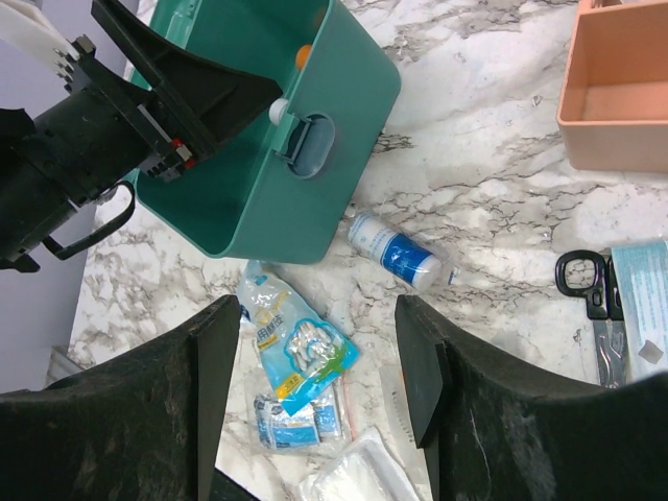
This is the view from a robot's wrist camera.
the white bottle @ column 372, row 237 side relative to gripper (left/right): right
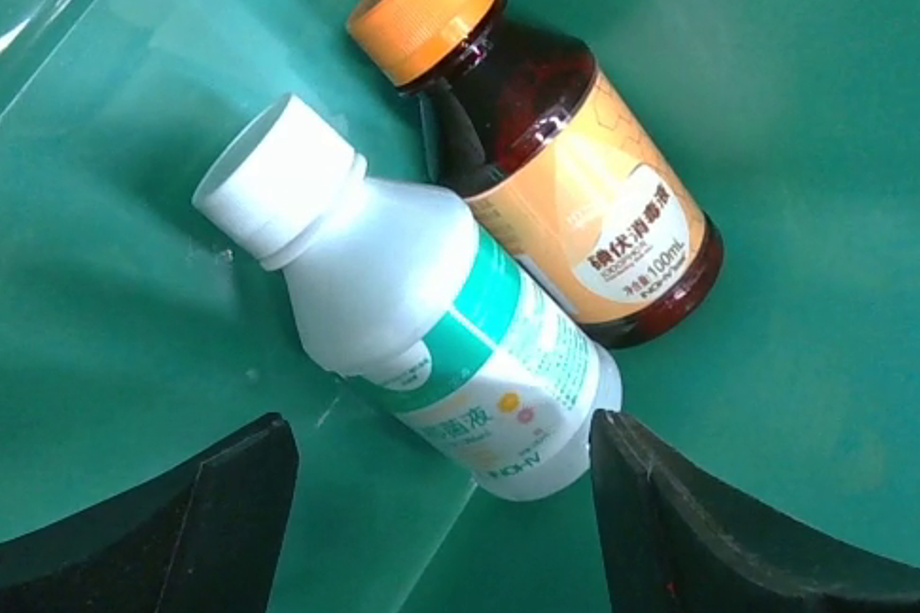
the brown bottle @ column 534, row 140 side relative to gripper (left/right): right
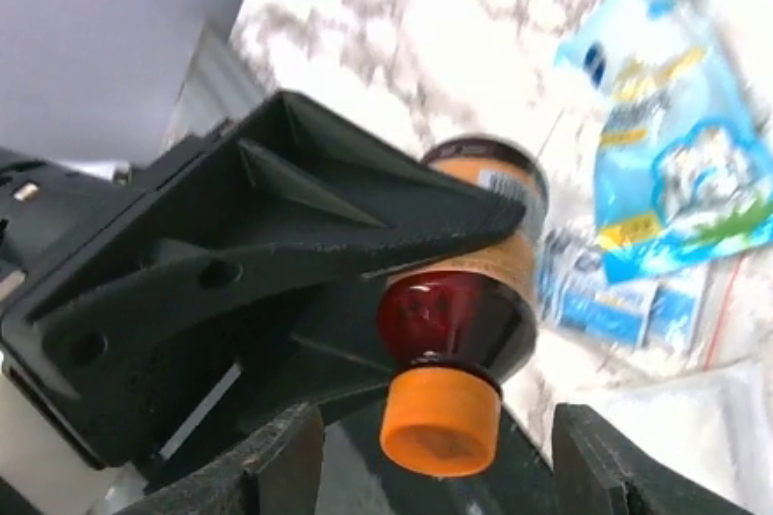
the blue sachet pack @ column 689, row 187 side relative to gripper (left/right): right
